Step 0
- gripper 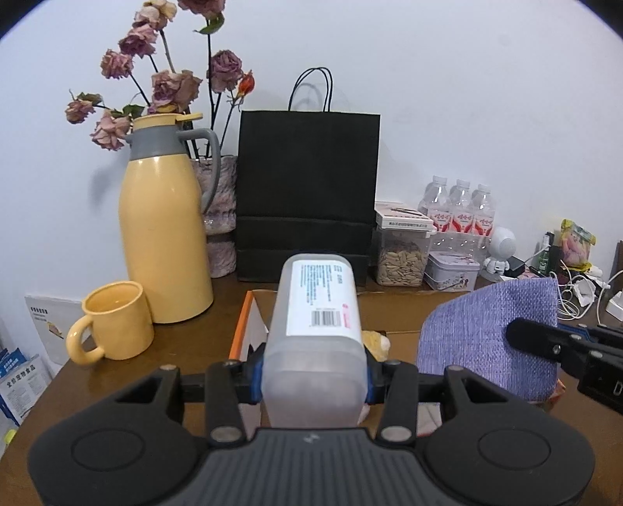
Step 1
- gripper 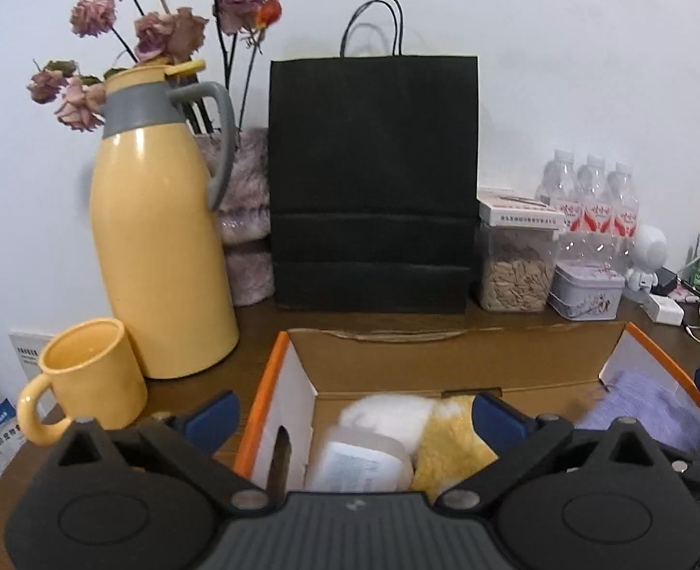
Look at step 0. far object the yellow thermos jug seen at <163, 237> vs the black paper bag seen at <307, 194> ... the black paper bag
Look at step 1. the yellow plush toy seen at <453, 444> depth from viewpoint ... 17.5 cm
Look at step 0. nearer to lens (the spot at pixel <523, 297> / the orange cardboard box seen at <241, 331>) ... the spot at pixel <523, 297>
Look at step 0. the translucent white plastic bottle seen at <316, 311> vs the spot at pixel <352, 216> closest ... the translucent white plastic bottle seen at <316, 311>
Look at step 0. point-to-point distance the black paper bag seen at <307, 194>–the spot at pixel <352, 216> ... 9.0 cm
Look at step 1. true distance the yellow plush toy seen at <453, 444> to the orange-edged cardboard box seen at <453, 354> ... 11.8 cm
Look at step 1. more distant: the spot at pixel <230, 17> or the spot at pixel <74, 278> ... the spot at pixel <74, 278>
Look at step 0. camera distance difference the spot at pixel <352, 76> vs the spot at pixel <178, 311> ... 9.2 cm
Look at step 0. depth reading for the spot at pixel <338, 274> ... 14.0 cm
